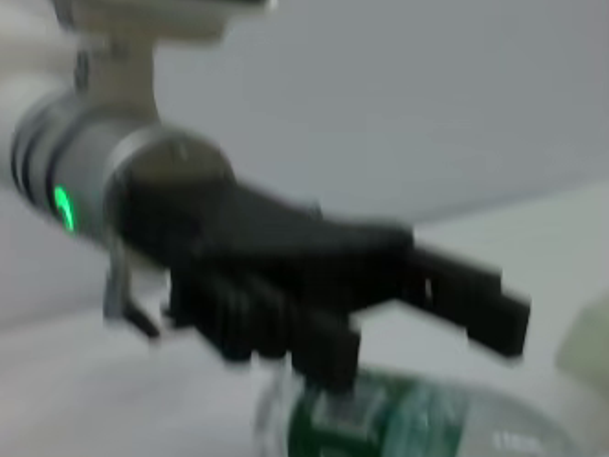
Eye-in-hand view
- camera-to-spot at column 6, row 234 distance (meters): 0.845
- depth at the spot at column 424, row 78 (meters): 0.877
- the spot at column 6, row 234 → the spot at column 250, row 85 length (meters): 0.211
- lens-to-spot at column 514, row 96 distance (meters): 0.893
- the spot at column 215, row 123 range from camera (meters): 0.858
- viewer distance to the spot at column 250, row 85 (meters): 0.855
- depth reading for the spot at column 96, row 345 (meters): 0.767
